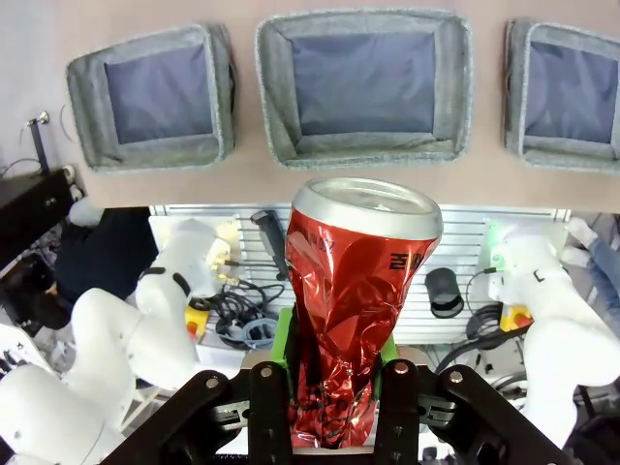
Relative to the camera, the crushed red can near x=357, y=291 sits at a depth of 10.1 cm.
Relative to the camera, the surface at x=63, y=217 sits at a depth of 155.4 cm.
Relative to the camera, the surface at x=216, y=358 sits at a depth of 104.5 cm.
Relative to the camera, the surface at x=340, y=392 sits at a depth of 11.7 cm.
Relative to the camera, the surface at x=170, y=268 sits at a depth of 69.5 cm.
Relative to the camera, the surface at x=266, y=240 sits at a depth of 79.8 cm.
